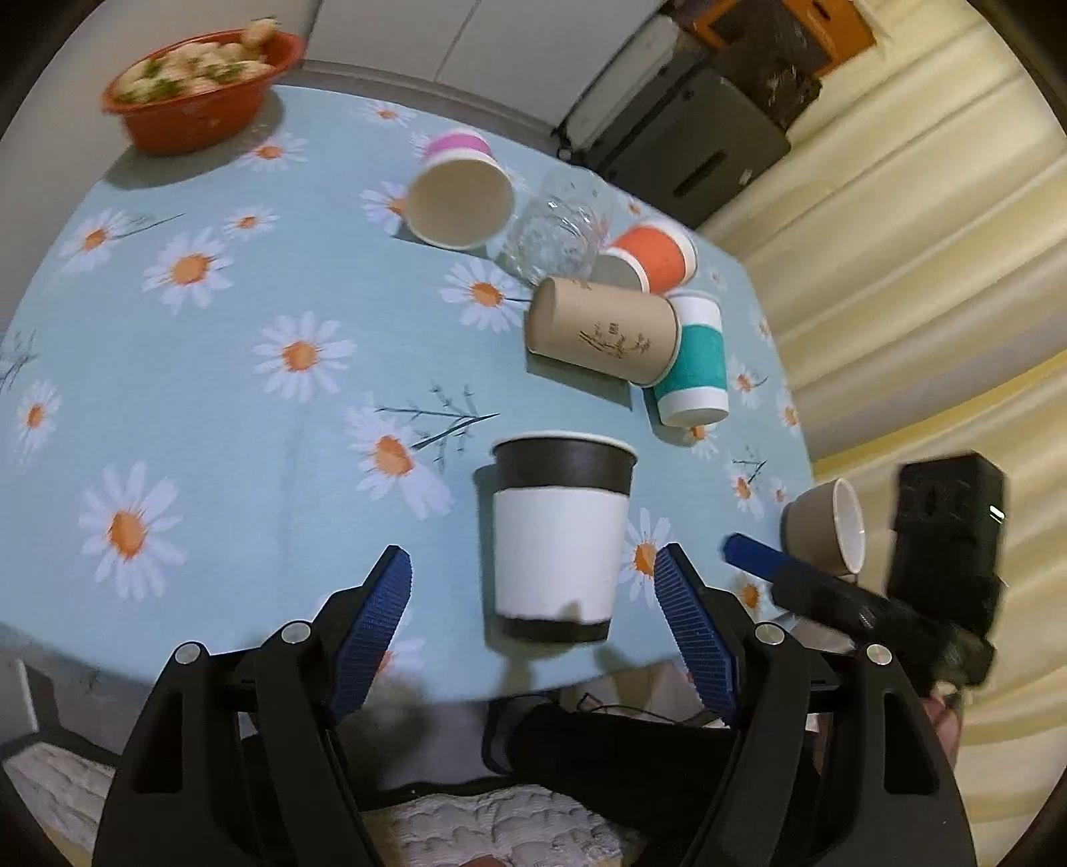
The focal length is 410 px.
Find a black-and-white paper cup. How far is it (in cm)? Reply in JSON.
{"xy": [561, 501], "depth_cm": 16.9}
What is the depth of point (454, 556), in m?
0.201
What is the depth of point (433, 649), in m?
0.179
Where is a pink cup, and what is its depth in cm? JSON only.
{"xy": [461, 197], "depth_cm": 23.0}
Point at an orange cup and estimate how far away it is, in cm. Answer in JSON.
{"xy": [653, 257], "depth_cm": 29.4}
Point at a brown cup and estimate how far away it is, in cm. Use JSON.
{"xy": [617, 332], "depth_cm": 24.3}
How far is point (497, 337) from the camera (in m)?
0.262
